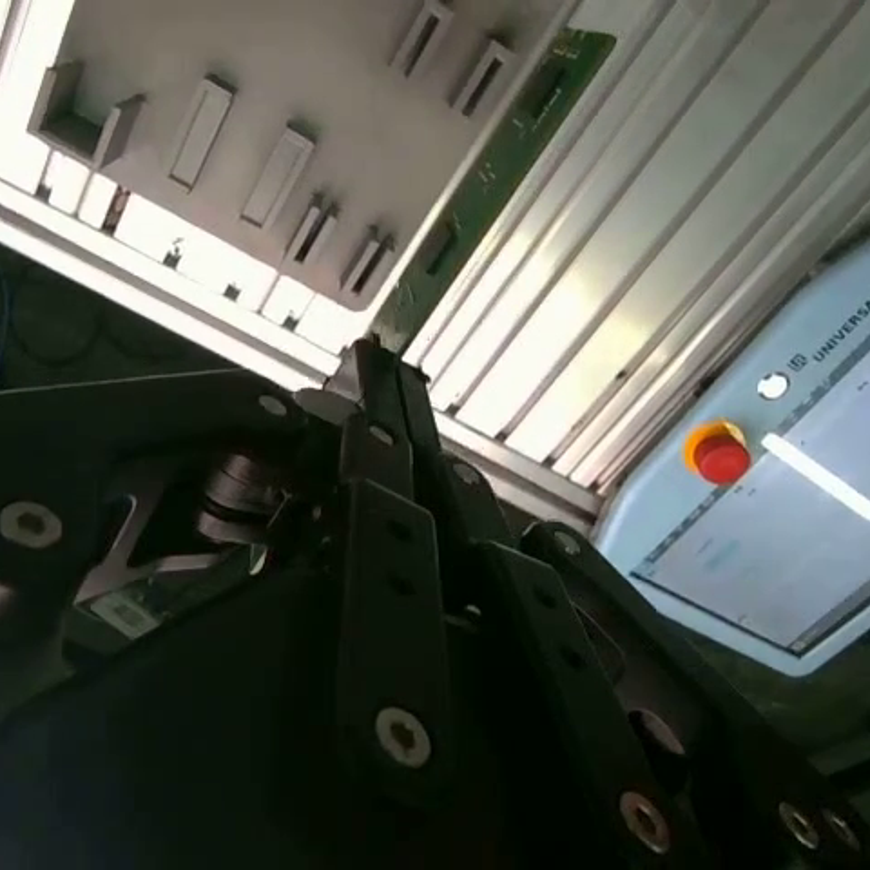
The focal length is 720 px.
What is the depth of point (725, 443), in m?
0.42
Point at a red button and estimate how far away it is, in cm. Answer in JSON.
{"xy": [722, 461], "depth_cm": 42.0}
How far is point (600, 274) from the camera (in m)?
0.42
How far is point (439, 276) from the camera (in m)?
0.17
